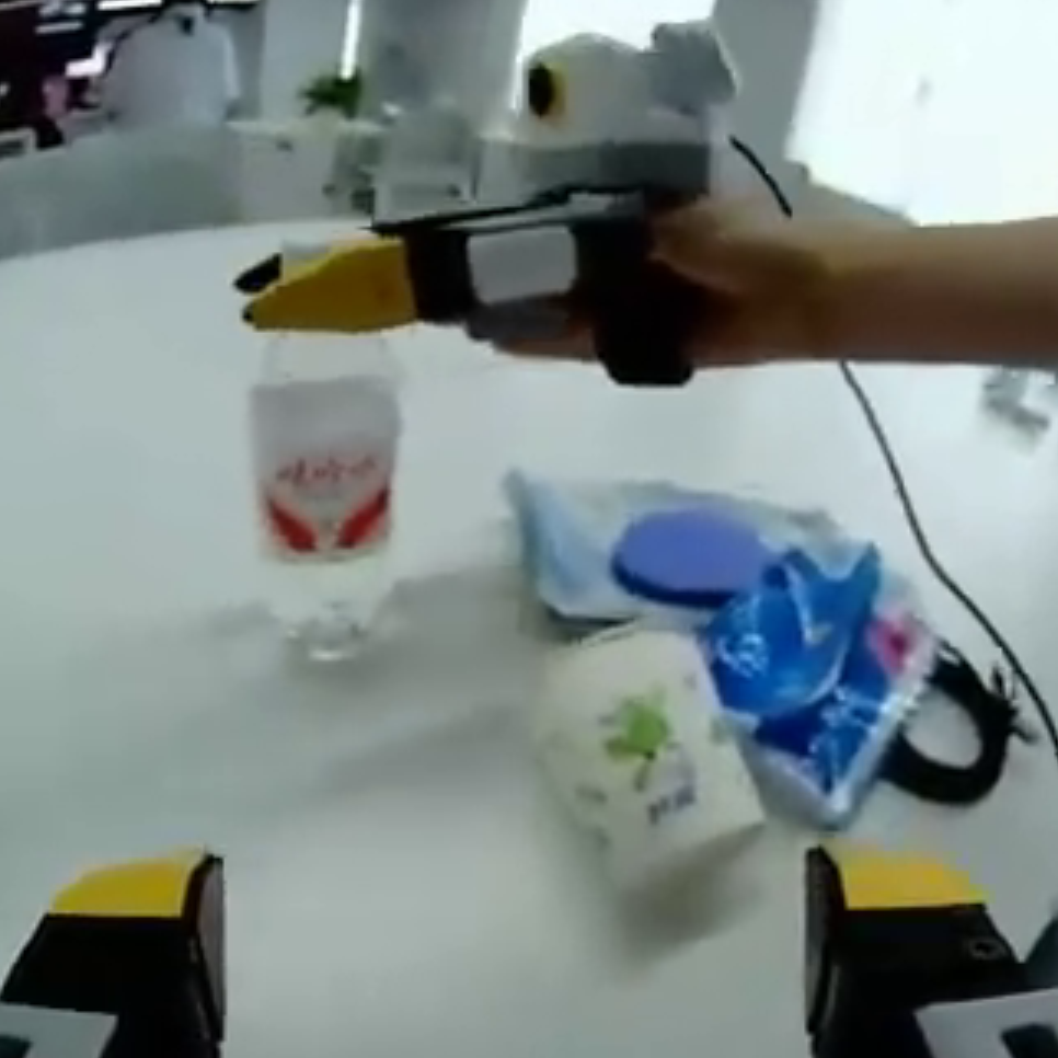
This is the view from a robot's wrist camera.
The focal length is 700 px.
**Jaw opening for the white paper cup?
(A) 0.063 metres (B) 0.123 metres (C) 0.467 metres (D) 0.240 metres**
(A)

**Give me the range from the camera to the white table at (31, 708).
(A) 0.440 metres (B) 0.250 metres (C) 0.142 metres**
(B)

**Depth to the white paper cup, please.
(A) 0.102 metres (B) 0.049 metres (C) 0.455 metres (D) 0.216 metres**
(D)

